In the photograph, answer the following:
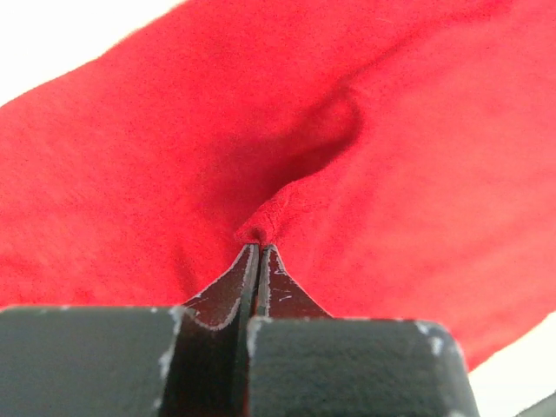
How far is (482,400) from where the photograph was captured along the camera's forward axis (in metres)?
0.359

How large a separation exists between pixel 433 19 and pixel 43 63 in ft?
0.643

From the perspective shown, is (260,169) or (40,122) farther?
(260,169)

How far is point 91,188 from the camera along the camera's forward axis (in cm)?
16.1

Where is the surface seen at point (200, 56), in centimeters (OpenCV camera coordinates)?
(-3.5, -7.1, 15.5)

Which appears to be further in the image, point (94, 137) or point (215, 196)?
point (215, 196)

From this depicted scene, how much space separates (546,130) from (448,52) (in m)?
0.116

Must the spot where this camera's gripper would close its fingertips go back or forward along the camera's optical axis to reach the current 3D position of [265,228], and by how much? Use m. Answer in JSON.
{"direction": "forward", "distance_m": 0.037}

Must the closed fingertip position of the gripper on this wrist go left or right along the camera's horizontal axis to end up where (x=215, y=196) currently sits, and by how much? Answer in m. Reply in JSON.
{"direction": "left", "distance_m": 0.027}

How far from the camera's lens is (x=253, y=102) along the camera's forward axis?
0.559 ft

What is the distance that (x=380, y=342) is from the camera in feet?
0.104

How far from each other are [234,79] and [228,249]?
93mm

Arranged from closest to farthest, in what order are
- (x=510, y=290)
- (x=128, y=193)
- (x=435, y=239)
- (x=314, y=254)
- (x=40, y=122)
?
(x=40, y=122) → (x=128, y=193) → (x=314, y=254) → (x=435, y=239) → (x=510, y=290)

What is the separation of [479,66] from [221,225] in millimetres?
187

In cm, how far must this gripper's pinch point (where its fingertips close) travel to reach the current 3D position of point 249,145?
6.0

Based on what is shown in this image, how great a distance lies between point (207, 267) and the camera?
0.197 metres

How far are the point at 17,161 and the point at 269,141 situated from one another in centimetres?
11.6

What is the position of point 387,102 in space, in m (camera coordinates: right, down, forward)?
(0.064, -0.063, 0.197)

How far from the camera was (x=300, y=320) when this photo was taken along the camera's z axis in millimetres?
33

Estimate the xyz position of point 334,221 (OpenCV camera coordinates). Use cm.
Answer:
(3.6, 0.7, 21.5)

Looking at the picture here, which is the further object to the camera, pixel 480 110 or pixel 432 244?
pixel 432 244

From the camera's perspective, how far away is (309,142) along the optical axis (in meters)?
0.190

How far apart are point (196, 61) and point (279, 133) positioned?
0.053 metres

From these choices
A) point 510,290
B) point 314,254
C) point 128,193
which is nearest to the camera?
point 128,193

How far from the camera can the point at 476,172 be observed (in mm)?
241

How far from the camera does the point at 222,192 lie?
0.603 feet

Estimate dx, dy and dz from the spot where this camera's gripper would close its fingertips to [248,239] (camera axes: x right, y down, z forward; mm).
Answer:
(-10, -2, 41)
